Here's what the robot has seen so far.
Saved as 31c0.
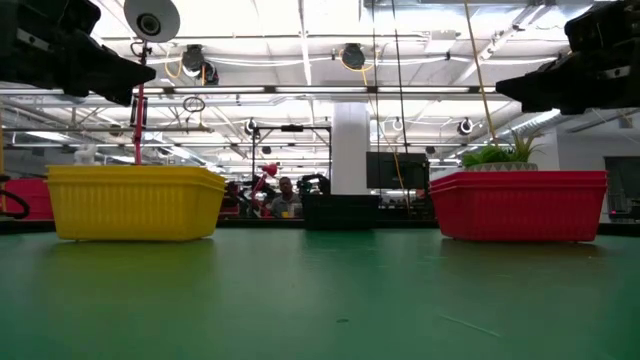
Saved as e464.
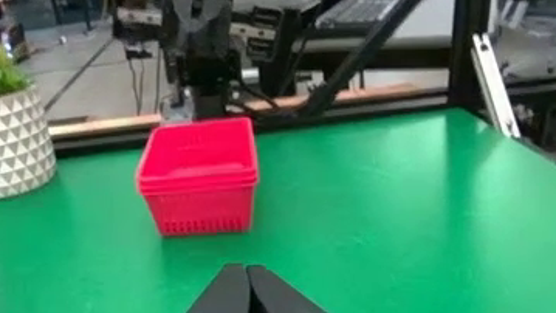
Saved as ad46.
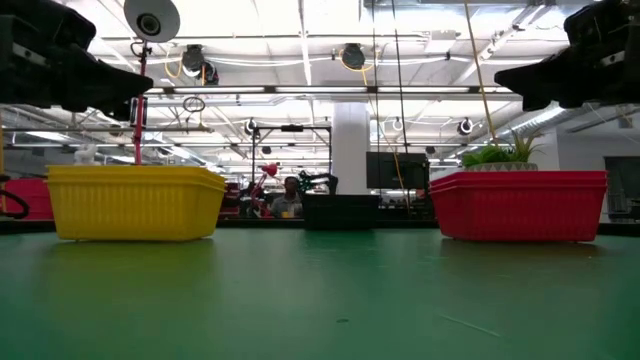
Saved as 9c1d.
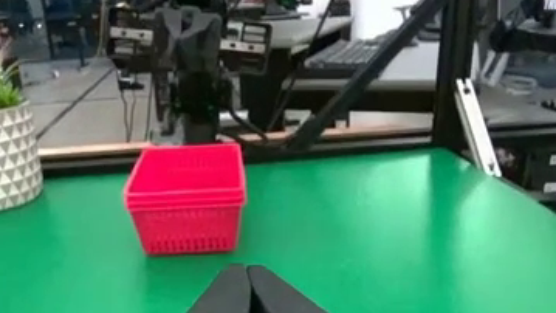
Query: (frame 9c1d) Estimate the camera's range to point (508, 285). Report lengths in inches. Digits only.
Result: 16.7
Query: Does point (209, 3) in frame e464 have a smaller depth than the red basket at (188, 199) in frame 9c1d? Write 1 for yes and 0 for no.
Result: 0
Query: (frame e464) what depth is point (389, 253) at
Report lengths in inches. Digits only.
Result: 17.3
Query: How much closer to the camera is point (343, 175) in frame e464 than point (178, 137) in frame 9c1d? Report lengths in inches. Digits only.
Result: 6.1
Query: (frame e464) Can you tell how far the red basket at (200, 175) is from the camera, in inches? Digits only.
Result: 17.8
